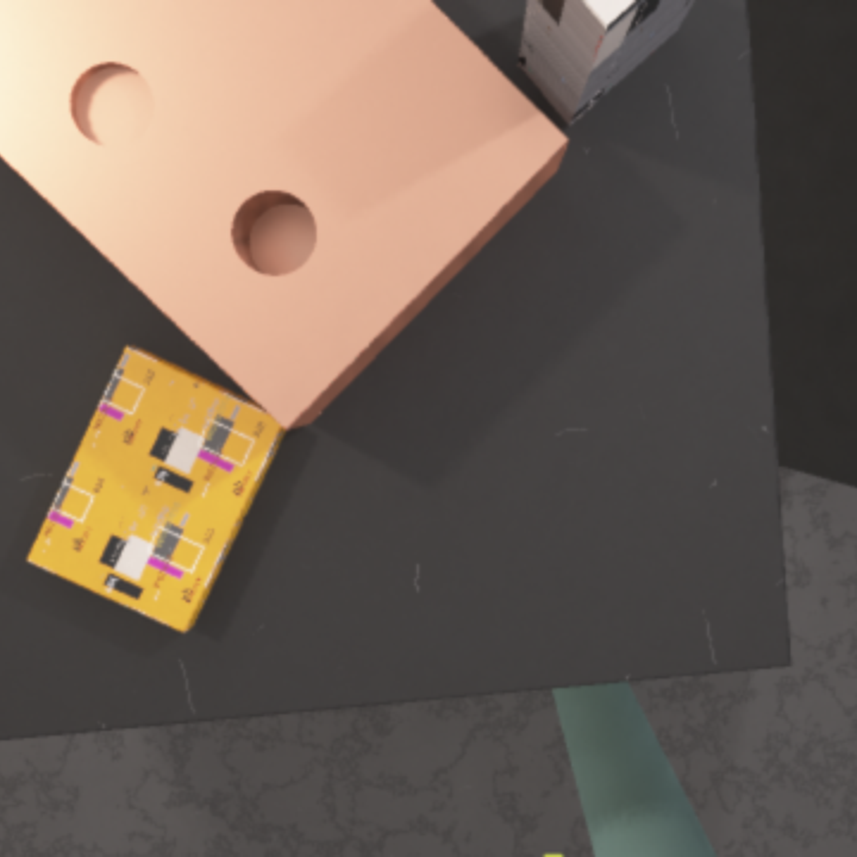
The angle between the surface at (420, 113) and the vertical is 90 deg.
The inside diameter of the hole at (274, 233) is 3 centimetres.
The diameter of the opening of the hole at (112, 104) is 3 centimetres.
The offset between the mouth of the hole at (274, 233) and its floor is 3 centimetres.
